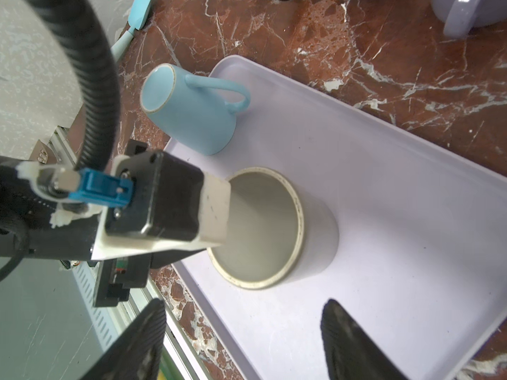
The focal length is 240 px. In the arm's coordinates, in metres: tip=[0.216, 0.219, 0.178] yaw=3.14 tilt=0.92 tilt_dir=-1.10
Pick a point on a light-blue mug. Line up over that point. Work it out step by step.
Light-blue mug: pixel (186, 107)
Spot straight below the gripper: (325, 279)
Offset right in the picture ≈ -0.113 m
Offset up in the picture ≈ 0.168 m
Picture right, in the arm's axes = (cos(yaw), sin(yaw)) = (cos(3.14), sin(3.14)) = (-1.000, 0.002)
Picture up, in the arm's axes = (-sin(yaw), cos(yaw)) = (-0.002, -1.000)
Move = offset right × picture right + offset up × picture up = -0.113 × (-1.000, 0.002) + 0.168 × (-0.002, -1.000) = (0.113, -0.168) m
Goal = tip + move = (0.216, 0.219) + (0.113, -0.168) = (0.329, 0.051) m
Distance to move = √(0.113² + (-0.168)²) = 0.202 m
Lined up before the move (within 0.02 m)? 0.202 ≥ 0.02, so no
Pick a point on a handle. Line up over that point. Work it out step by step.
Handle: pixel (461, 18)
Spot straight below the gripper: (325, 279)
Offset right in the picture ≈ 0.129 m
Offset up in the picture ≈ 0.173 m
Picture right, in the arm's axes = (cos(yaw), sin(yaw)) = (cos(3.14), sin(3.14)) = (-1.000, 0.002)
Picture up, in the arm's axes = (-sin(yaw), cos(yaw)) = (-0.002, -1.000)
Move = offset right × picture right + offset up × picture up = 0.129 × (-1.000, 0.002) + 0.173 × (-0.002, -1.000) = (-0.129, -0.173) m
Goal = tip + move = (0.216, 0.219) + (-0.129, -0.173) = (0.087, 0.046) m
Distance to move = √((-0.129)² + (-0.173)²) = 0.216 m
Lined up before the move (within 0.02 m)? 0.216 ≥ 0.02, so no
